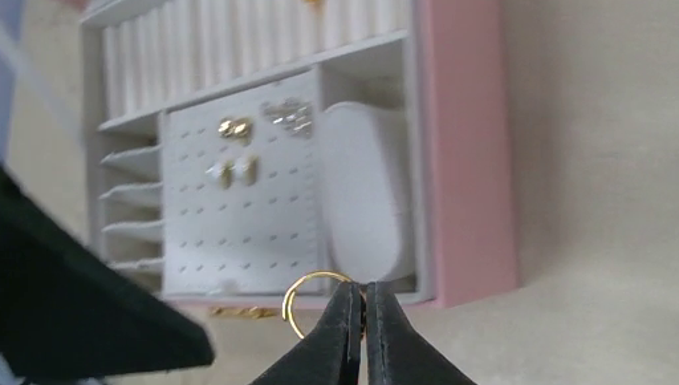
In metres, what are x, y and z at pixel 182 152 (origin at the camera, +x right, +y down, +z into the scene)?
(-0.080, -0.020, 0.301)

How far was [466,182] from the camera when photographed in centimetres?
22.9

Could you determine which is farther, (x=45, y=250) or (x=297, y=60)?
(x=297, y=60)

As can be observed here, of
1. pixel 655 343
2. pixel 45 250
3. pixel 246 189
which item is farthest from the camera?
pixel 246 189

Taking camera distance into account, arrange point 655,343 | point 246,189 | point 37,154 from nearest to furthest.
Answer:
point 655,343, point 246,189, point 37,154

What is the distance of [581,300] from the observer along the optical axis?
0.248 m

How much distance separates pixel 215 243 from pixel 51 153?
1.118 ft

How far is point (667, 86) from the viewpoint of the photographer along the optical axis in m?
0.233

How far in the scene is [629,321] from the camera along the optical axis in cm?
23.6

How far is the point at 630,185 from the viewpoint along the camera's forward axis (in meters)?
0.239

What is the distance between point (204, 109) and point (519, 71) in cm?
15.4

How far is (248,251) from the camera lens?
26.6 centimetres

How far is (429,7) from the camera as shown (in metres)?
0.216

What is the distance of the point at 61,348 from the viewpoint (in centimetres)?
18.4

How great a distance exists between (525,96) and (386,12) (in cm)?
8.1

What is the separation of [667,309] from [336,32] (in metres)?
0.181

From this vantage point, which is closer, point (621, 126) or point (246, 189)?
point (621, 126)

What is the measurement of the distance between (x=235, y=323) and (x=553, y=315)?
0.702ft

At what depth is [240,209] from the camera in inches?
10.70

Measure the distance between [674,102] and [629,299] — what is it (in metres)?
0.083

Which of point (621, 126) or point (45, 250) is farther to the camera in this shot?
point (621, 126)

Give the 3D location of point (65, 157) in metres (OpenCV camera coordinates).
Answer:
(-0.244, -0.030, 0.528)

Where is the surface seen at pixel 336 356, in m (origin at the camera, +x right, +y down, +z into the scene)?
(0.000, 0.026, 0.091)
